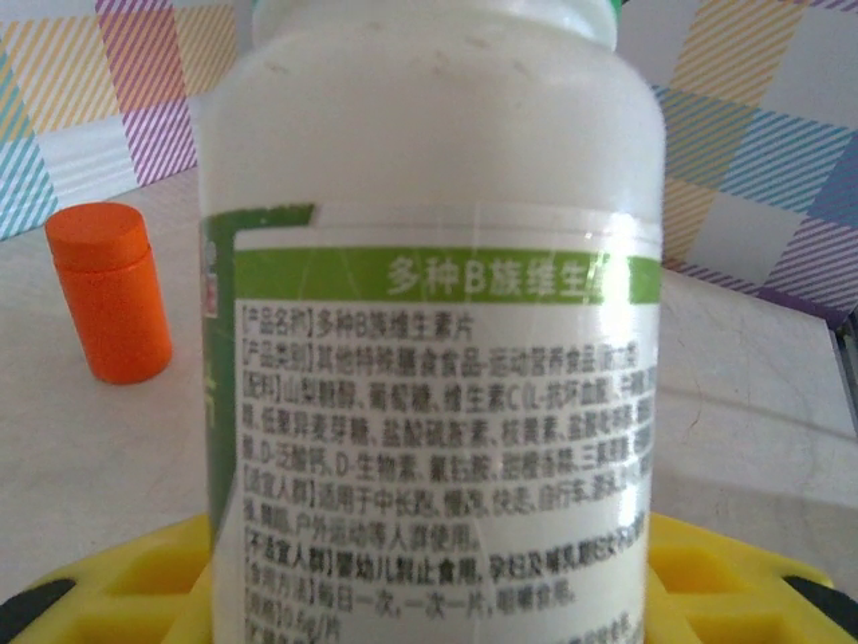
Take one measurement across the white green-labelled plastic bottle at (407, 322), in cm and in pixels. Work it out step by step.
Real size ≈ 4.7 cm
Opposite edges: (205, 322), (657, 322)
Size in pixels = 657 - 205 = 452 px
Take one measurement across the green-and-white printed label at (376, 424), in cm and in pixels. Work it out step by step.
Real size ≈ 4.6 cm
Opposite edges: (209, 424), (652, 424)
Size in pixels = 652 - 209 = 443 px
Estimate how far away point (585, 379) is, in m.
0.048
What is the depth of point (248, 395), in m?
0.050
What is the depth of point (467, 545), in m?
0.045
